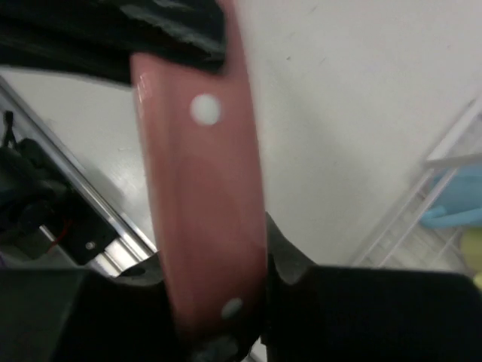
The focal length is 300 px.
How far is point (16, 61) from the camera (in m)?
0.063
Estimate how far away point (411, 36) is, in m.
0.461
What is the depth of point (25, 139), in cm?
43.5
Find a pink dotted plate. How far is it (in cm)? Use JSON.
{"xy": [198, 128], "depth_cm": 6.9}
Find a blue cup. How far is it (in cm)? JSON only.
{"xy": [457, 207], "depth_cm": 36.0}
